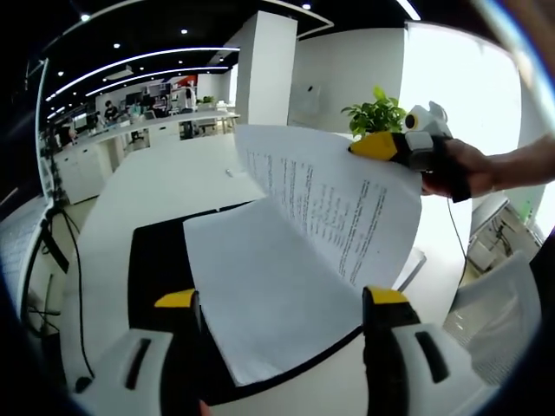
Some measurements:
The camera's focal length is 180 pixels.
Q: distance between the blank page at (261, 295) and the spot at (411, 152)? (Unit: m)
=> Looks like 0.236 meters.
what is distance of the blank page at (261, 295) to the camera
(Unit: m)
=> It's roughly 0.207 meters from the lens.
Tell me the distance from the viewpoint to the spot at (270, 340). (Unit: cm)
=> Looks like 15.9 centimeters.
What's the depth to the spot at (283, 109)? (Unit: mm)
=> Roughly 2771 millimeters from the viewpoint.
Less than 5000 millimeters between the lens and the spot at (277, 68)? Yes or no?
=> yes
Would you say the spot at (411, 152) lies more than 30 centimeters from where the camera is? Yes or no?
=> no
